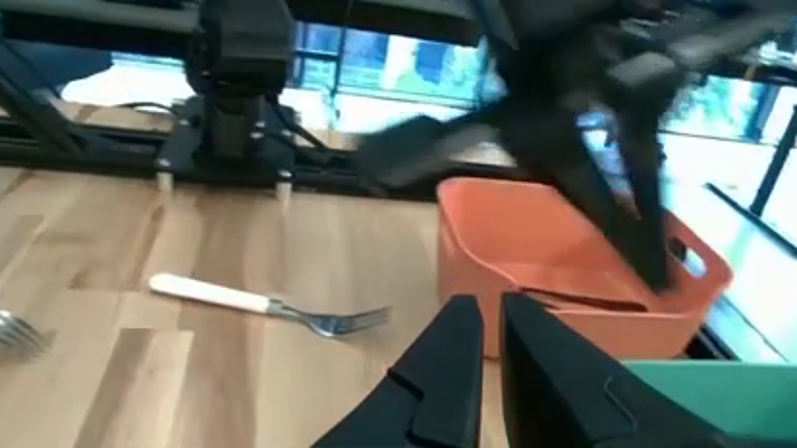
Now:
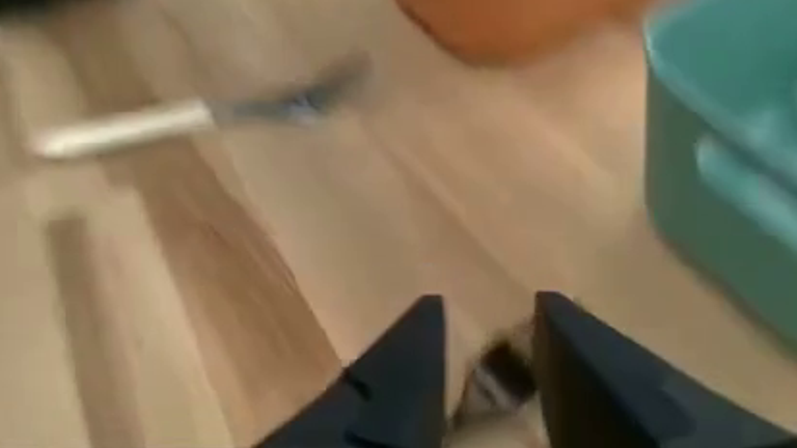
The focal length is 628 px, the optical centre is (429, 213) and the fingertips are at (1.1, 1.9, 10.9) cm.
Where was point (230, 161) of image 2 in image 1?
[262, 340]
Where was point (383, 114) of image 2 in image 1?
[380, 356]
